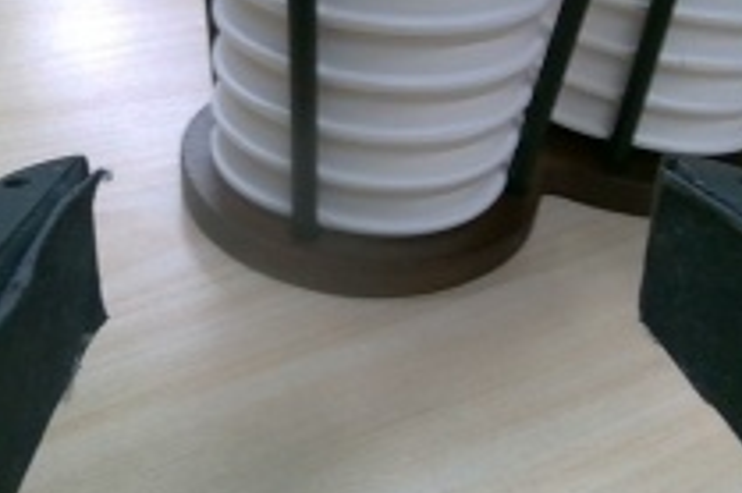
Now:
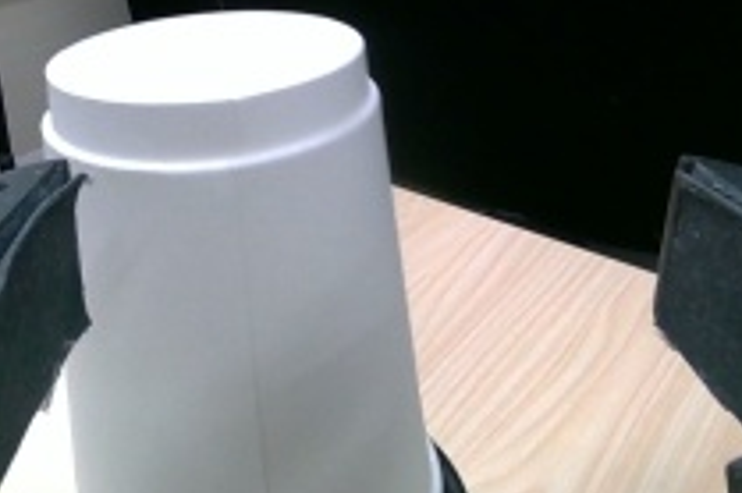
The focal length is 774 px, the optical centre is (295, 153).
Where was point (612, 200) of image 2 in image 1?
out of view
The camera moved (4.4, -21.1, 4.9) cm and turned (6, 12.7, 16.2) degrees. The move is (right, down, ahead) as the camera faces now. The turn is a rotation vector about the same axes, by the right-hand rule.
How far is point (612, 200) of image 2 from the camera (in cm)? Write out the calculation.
In image 1: out of view, so can't triangulate
Depth ≈ 120.0 cm
